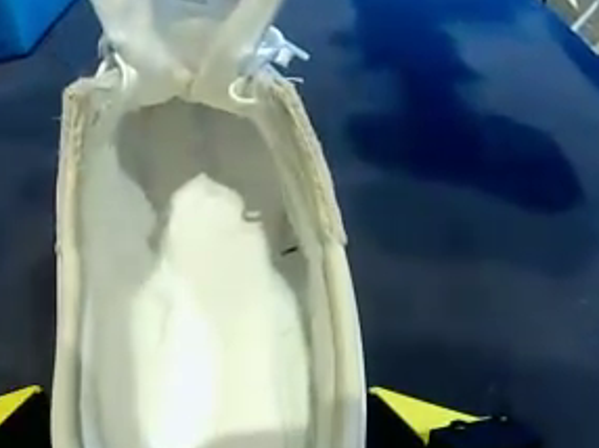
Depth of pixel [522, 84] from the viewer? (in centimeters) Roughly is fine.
About 35 centimeters.
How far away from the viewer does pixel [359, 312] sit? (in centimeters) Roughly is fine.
20 centimeters or so.
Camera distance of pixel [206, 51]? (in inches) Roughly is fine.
6 inches.
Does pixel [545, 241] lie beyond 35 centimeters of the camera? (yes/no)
no
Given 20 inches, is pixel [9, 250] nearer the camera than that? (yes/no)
yes
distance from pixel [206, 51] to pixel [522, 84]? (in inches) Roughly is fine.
I'd say 13 inches.
